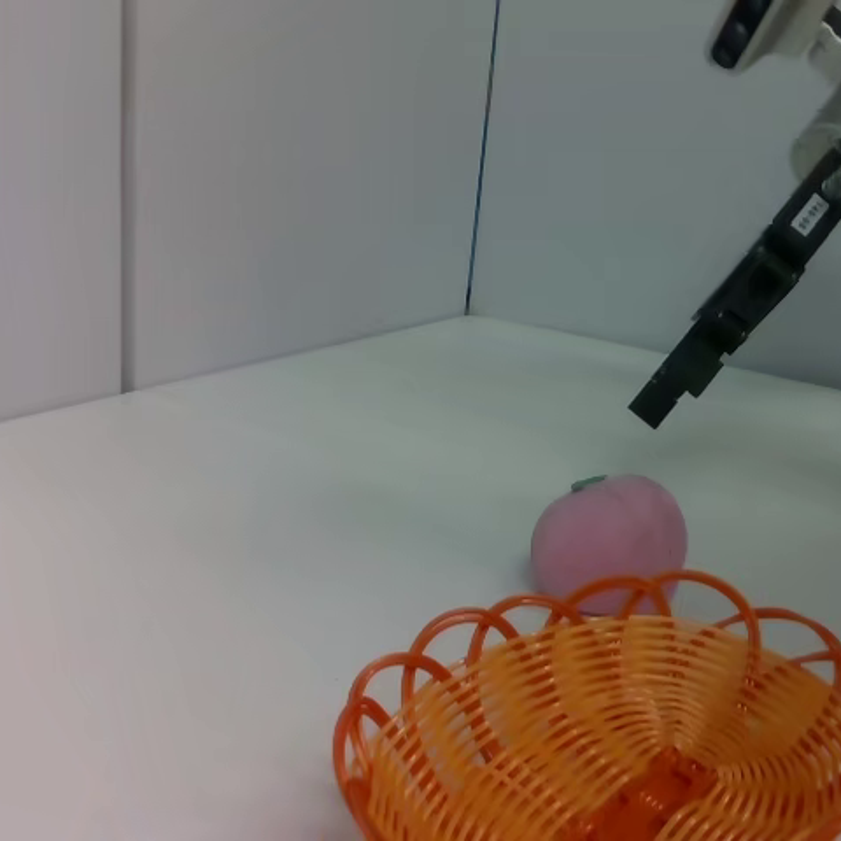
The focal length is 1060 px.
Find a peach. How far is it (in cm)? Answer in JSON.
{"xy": [608, 538], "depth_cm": 39.0}
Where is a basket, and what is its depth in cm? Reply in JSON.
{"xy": [628, 736], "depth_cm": 31.8}
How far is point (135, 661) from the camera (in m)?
0.338
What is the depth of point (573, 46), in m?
0.810
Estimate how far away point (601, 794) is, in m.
0.297
